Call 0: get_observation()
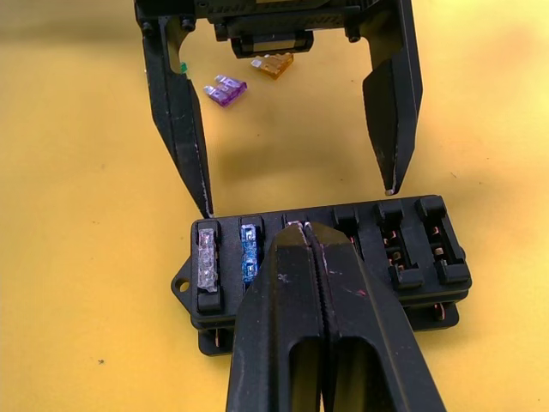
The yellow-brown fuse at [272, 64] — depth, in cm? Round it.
Around 18 cm.
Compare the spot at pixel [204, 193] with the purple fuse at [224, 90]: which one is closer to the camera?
The spot at pixel [204, 193].
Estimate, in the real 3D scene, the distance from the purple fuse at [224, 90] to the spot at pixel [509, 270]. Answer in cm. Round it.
Around 15 cm.
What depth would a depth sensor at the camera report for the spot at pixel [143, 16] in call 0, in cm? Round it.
Around 12 cm.
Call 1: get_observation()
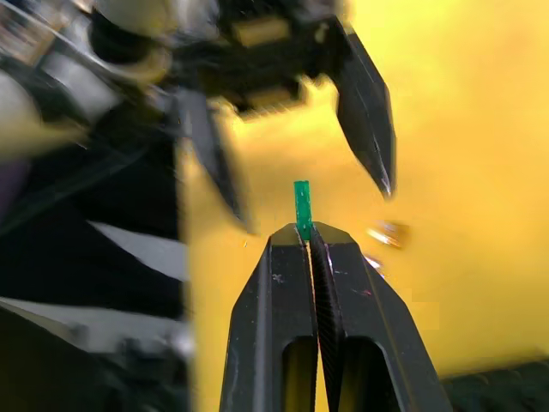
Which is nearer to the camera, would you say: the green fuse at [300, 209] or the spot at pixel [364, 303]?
The spot at pixel [364, 303].
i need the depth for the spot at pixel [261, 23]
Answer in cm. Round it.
Around 13 cm.
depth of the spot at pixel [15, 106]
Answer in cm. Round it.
Around 25 cm.
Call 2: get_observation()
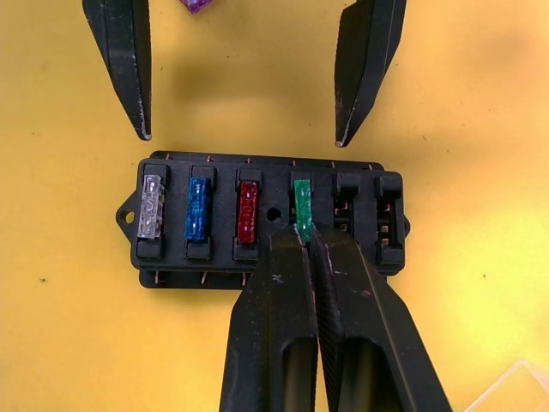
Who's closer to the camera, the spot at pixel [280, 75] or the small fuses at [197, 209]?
The small fuses at [197, 209].
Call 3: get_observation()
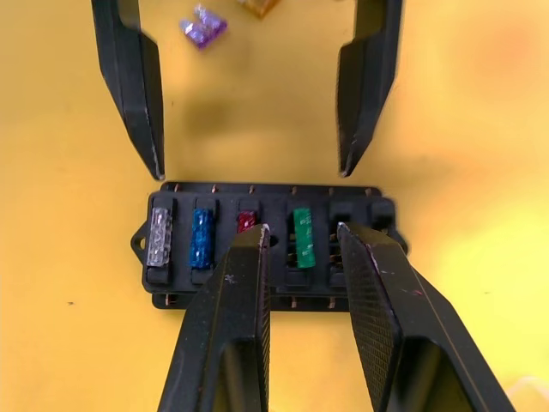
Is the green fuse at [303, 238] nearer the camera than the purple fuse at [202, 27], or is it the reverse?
The green fuse.
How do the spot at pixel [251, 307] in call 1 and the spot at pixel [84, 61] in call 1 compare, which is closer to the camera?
The spot at pixel [251, 307] in call 1.
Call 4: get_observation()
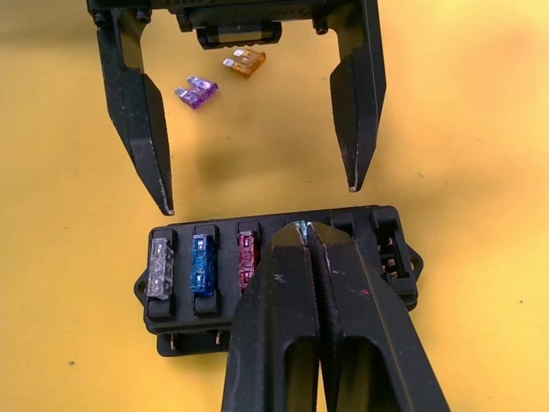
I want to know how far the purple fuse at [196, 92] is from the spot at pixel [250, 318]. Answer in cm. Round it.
Around 15 cm.
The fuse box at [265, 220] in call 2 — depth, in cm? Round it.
Around 11 cm.
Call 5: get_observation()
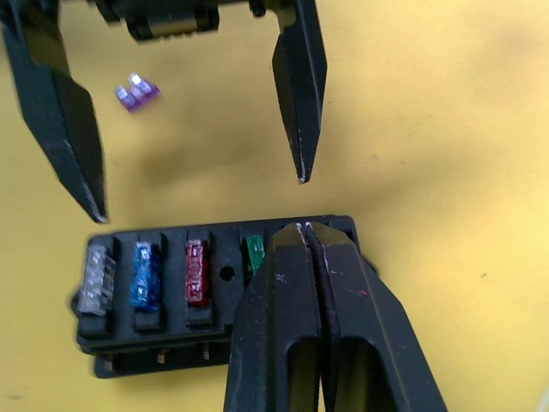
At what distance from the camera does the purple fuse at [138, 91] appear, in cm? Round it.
Around 16 cm.
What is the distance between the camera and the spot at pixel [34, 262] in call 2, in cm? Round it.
Around 12 cm.
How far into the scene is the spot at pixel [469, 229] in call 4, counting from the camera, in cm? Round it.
Around 14 cm.
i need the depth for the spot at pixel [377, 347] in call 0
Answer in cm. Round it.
Around 6 cm.
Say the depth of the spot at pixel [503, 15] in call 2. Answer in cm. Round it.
Around 16 cm.
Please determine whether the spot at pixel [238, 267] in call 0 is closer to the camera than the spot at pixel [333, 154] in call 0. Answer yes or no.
Yes.
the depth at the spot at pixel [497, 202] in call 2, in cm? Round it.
Around 14 cm.
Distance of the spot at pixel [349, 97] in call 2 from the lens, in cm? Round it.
Around 12 cm.
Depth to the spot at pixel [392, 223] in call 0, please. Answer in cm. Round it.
Around 12 cm.
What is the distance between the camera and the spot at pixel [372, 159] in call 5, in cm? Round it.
Around 15 cm.
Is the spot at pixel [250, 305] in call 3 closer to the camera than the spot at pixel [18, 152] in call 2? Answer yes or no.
Yes.
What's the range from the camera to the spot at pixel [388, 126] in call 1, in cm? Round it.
Around 12 cm.
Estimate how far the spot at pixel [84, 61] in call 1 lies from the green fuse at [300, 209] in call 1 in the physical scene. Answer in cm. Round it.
Around 25 cm.
